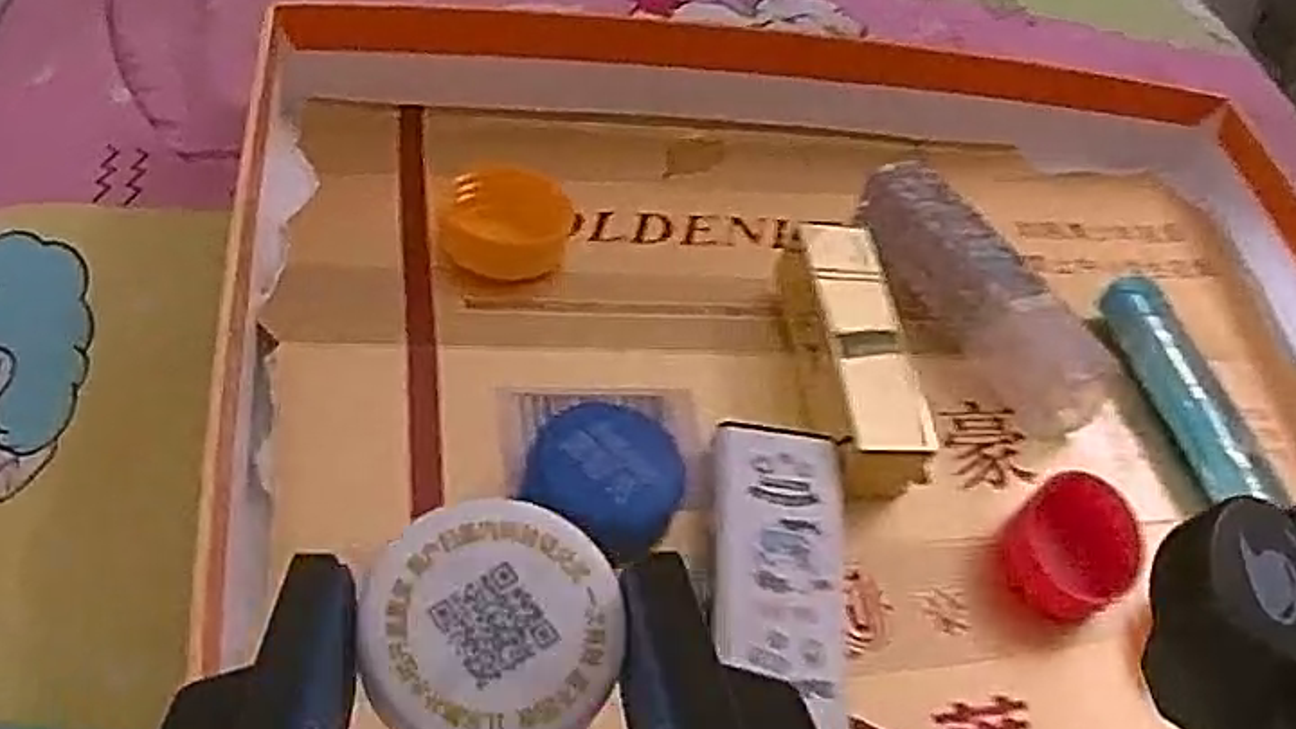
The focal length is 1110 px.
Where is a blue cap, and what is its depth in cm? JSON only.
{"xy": [605, 476], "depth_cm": 19.7}
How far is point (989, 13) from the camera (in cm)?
37.7
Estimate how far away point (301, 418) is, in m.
0.21
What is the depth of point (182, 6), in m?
0.32
